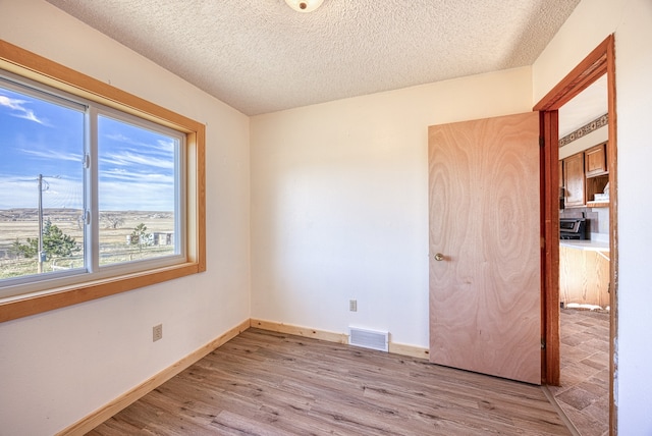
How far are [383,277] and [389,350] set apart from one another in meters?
0.69

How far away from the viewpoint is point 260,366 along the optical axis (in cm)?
217

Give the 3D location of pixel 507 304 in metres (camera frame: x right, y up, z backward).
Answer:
(1.39, -0.66, -1.94)

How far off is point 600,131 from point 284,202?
4130 mm

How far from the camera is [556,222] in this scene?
189 centimetres

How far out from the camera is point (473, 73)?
6.90 feet

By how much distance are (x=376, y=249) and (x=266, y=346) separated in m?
1.45

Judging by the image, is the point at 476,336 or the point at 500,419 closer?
the point at 500,419

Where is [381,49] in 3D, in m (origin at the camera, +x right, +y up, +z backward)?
(0.39, 1.18, -1.78)

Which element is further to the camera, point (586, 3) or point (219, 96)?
point (219, 96)

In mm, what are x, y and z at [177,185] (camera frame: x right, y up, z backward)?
(-1322, 286, -2258)

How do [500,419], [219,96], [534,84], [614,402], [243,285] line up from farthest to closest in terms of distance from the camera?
[243,285] → [219,96] → [534,84] → [500,419] → [614,402]

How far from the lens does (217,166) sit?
2510 mm

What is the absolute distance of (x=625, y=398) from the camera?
3.53 ft

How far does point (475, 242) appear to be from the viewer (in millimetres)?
2025

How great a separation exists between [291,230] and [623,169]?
7.89 feet

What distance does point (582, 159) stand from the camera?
12.1 feet

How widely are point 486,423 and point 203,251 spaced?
2.45m

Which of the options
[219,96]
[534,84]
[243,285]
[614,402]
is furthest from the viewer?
[243,285]

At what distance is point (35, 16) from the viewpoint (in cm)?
133

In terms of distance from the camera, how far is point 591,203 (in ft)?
11.4

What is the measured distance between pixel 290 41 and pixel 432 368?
2.72 m
